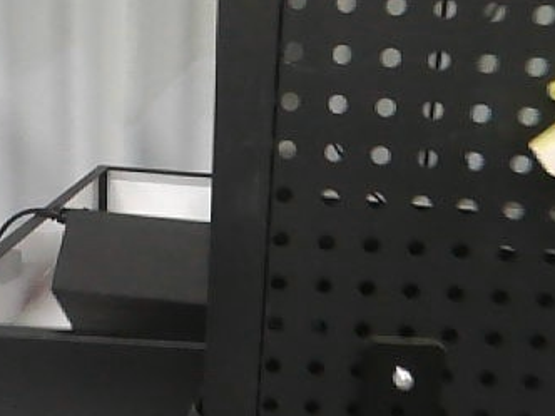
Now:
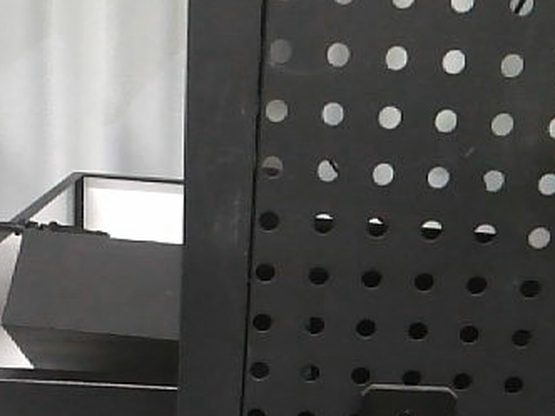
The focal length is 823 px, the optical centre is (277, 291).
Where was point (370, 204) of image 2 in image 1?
[370, 181]
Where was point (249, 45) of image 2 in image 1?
[268, 47]
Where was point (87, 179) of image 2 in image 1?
[111, 172]
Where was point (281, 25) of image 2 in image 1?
[295, 30]
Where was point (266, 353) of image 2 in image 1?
[282, 310]
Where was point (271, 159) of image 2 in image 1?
[286, 143]
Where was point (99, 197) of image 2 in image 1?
[122, 188]
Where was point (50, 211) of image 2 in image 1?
[80, 199]
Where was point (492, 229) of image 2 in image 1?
[473, 203]
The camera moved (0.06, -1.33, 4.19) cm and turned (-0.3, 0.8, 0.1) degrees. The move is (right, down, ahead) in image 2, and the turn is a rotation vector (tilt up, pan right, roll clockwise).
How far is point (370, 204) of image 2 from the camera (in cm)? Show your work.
Match in image 1: (370, 181)
Lens distortion: small
Without the rotation = (370, 181) rotated by (0.3, -0.8, -0.1) degrees = (358, 177)
Parallax in y = 177 − 204 = -27 px
Pixels from centre = 177 − 291 = -114 px
Depth = (focal length × move down − pixels from centre × move ahead) / parallax = (823 × (-1.33) − (-114) × 4.19) / (-27) = (-1094.59 − (-477.66)) / (-27) = -616.93 / (-27) = 22.8 cm
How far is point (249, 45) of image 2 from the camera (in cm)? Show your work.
Match in image 1: (268, 47)
Lens distortion: small
Without the rotation = (268, 47) rotated by (0.3, -0.8, -0.1) degrees = (256, 42)
Parallax in x = 256 − 249 = 7 px, too small to triangulate
Depth by eye ≈ 21.7 cm
